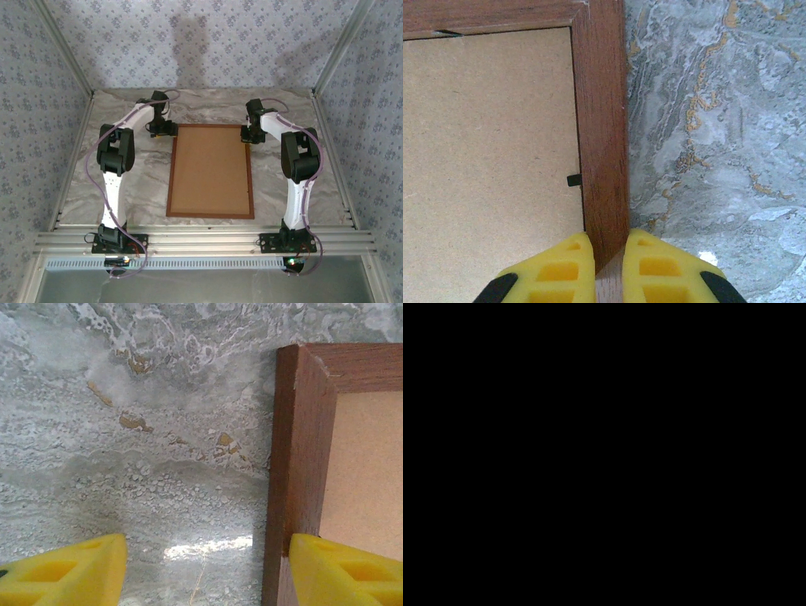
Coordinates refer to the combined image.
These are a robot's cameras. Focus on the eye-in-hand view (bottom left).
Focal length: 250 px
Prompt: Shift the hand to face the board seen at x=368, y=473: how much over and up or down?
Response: Translate 6.8 cm right and 2.0 cm up.

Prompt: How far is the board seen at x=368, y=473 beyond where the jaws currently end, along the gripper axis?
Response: Looks like 2.2 cm.

